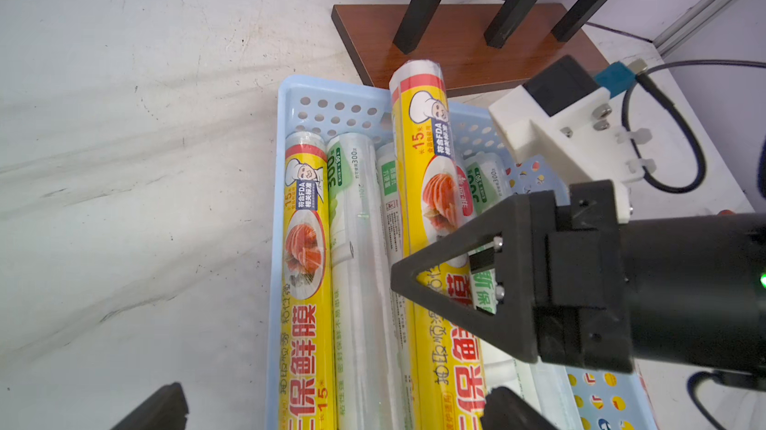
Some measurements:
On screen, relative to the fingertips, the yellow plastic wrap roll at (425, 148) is higher.
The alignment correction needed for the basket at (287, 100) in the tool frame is 1.7 inches to the left and 2.4 inches up.
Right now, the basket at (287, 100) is 8.5 inches from the gripper tips.
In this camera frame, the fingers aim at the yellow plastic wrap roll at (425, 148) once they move up.
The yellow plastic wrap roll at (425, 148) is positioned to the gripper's right.
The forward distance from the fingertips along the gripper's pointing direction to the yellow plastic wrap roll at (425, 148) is 5.8 inches.
